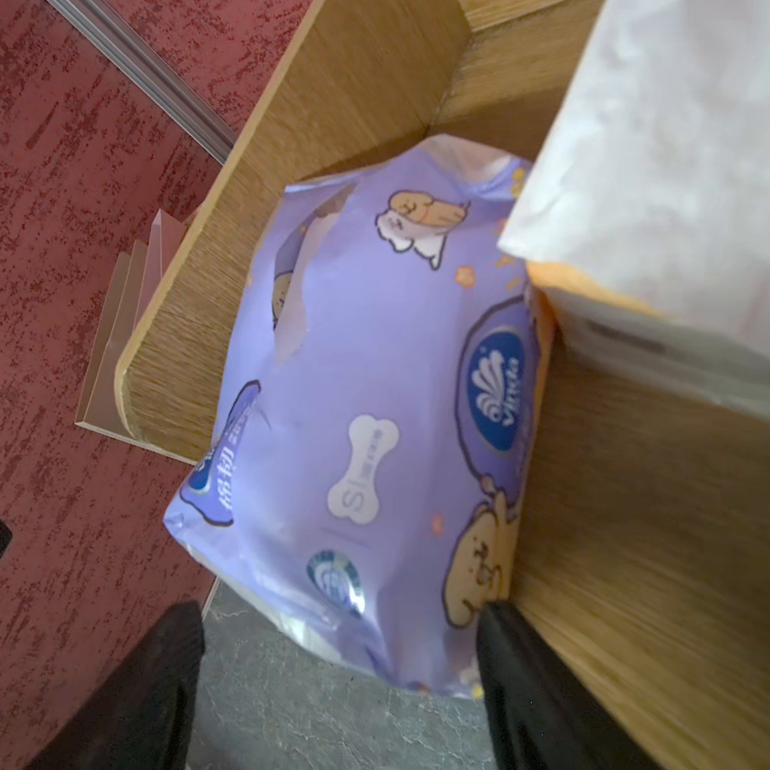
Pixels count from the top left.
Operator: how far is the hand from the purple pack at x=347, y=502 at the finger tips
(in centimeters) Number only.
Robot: 2.5
